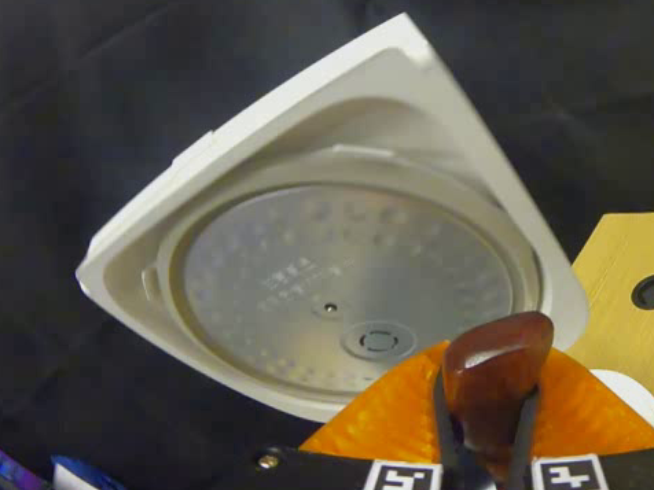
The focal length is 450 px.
Let me know the depth of the point at (407, 435). Roughly is fine.
The camera sees the point at (407, 435) at a depth of 0.09 m.
The point at (335, 13) — depth? Roughly is fine.
Measured from the camera, the point at (335, 13) is 0.58 m away.
Depth of the point at (547, 330) from the viewer? Roughly is fine.
Relative to the camera, the point at (547, 330) sits at a depth of 0.09 m.
Roughly how far is the point at (564, 11) from the point at (547, 330) in the actual scene? Roughly is fine.
A straight line from the point at (564, 11) to the point at (547, 330) would be 0.50 m long.
Tell me: the point at (569, 460) or the point at (564, 11), which is nearer the camera?
Of the point at (569, 460) and the point at (564, 11), the camera is closer to the point at (569, 460).
how far away is the point at (416, 376) from the camera in this shot
Roughly is fine.
From where the picture was taken, the point at (416, 376) is about 0.12 m away.
In this image, is the point at (139, 106) over 2 m away from the camera?
No.
